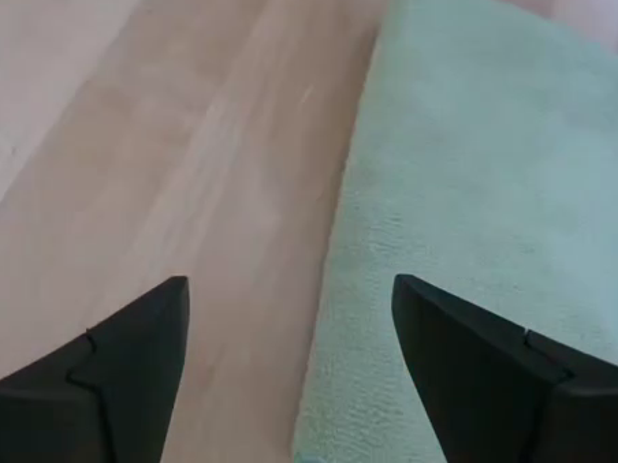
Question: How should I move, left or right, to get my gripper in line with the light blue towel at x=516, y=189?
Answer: Right

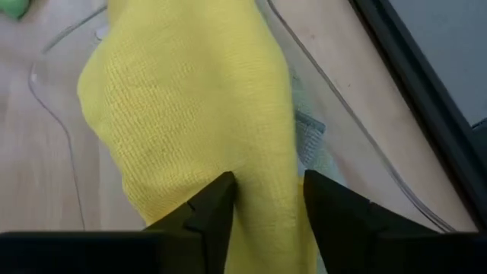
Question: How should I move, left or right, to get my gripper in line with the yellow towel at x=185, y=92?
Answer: Left

